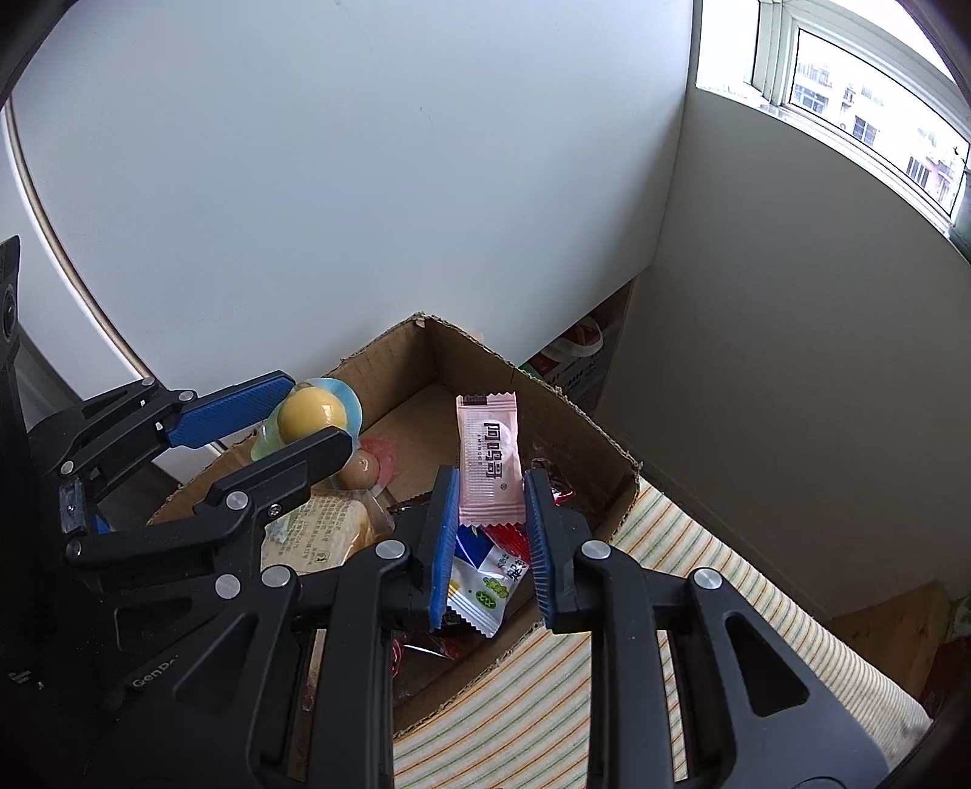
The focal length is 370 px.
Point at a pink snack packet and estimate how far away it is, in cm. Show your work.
Location: (491, 455)
Opposite edges: (459, 460), (520, 458)
Apparent span = sqrt((520 - 459)^2 + (460 - 458)^2) = 61 px
True span ≈ 2.0 cm
Depth = focal length * true span / apparent span = 370 * 2.0 / 61 = 12.1 cm
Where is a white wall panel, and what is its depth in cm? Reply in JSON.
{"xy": [364, 182], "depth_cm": 18.3}
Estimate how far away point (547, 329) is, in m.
0.441
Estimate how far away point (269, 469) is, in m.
0.098
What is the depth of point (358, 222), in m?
0.197
